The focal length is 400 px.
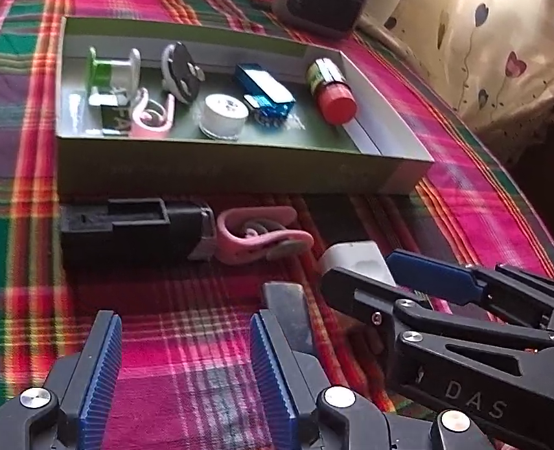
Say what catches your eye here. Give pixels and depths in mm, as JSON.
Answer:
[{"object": "white charger", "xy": [356, 261], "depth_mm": 191}, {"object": "black block", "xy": [133, 228], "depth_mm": 151}, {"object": "green tray", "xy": [236, 170], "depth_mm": 201}, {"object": "pink clip", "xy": [262, 235], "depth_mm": 182}]

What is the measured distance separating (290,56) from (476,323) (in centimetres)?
27.3

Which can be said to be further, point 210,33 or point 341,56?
point 341,56

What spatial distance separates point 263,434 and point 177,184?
123 mm

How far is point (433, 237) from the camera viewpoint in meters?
0.270

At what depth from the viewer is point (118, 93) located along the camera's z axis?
0.236 meters

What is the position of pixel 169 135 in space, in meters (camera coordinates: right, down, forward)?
(-0.063, -0.054, 0.227)

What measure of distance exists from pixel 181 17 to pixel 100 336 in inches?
14.64

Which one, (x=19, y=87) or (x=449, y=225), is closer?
(x=19, y=87)

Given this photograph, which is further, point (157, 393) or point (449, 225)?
point (449, 225)

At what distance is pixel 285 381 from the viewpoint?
0.087 m

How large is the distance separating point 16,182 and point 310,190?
16.5 cm

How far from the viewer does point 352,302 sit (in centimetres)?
16.5

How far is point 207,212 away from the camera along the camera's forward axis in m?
0.172

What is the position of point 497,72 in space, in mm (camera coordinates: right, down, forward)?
(409, -259, 597)

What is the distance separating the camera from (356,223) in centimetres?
24.4

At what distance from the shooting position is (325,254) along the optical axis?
193 millimetres

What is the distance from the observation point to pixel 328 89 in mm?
296
